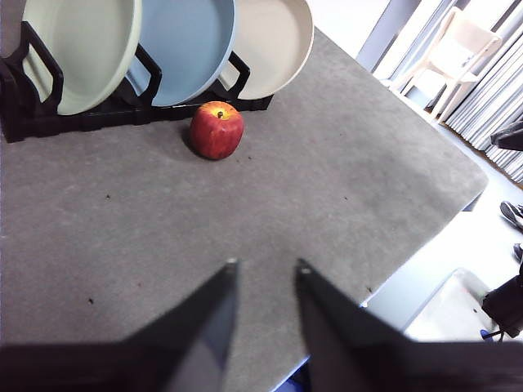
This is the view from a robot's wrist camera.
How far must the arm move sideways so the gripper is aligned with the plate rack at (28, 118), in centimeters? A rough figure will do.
left by 26 centimeters

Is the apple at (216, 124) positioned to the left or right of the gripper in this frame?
left

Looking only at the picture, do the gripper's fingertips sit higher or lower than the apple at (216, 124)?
lower

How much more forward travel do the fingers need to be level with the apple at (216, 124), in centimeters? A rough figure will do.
about 35 centimeters

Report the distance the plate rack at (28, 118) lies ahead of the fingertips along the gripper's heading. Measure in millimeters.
about 295 millimeters

